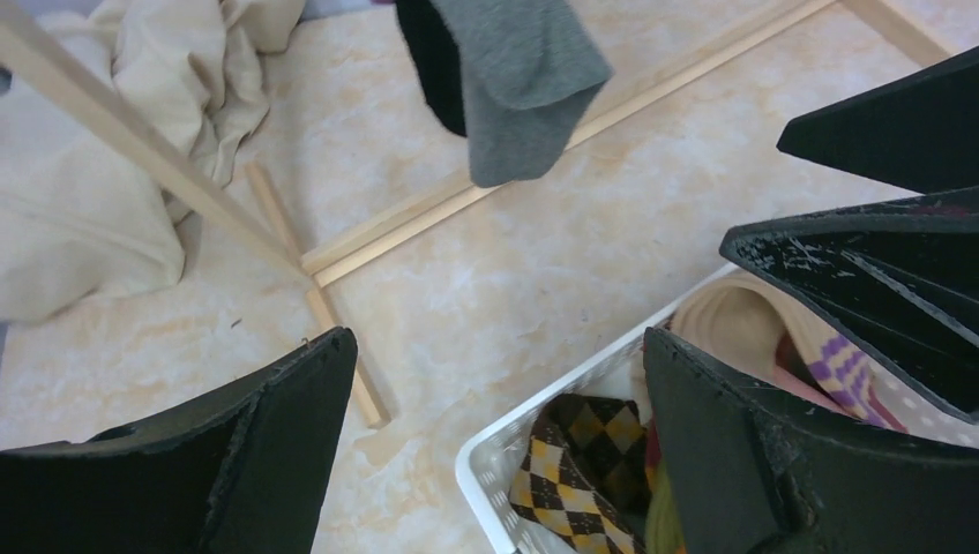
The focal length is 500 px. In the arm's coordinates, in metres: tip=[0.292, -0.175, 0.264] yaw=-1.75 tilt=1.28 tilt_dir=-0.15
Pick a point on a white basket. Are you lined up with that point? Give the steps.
White basket: at (491, 455)
Going straight down, the gripper lands at: (518, 419)
Gap right in the image ~ -0.020 m
Gap up in the image ~ -0.019 m
Image right, in the arm's axes = (cos(yaw), sin(yaw)) = (cos(-1.75), sin(-1.75)) = (-0.178, -0.984)
Image up, in the arm's axes = (-sin(yaw), cos(yaw)) = (0.984, -0.178)
Move = gap right * image right + gap up * image up = -0.020 * (-0.178, -0.984) + (-0.019) * (0.984, -0.178) = (-0.015, 0.023) m
Target = tip + move = (0.292, -0.175) + (-0.015, 0.023) = (0.277, -0.152) m
Distance to move = sqrt((-0.015)**2 + 0.023**2) = 0.027 m
Lined up (within 0.02 m)? 0.027 >= 0.02, so no
